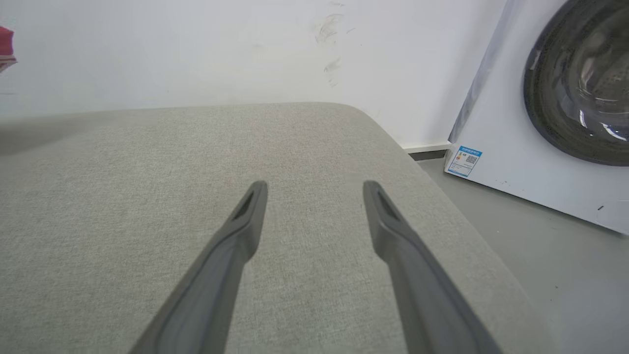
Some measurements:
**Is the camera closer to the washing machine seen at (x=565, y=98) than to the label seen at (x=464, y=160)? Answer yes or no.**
yes

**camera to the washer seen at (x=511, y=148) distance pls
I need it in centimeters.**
74.1 centimeters

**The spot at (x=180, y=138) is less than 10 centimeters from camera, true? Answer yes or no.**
no

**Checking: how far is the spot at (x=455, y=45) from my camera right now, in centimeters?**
73.2 centimeters

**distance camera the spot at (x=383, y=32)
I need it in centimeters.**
65.7 centimeters

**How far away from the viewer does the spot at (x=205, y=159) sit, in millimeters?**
300 millimeters

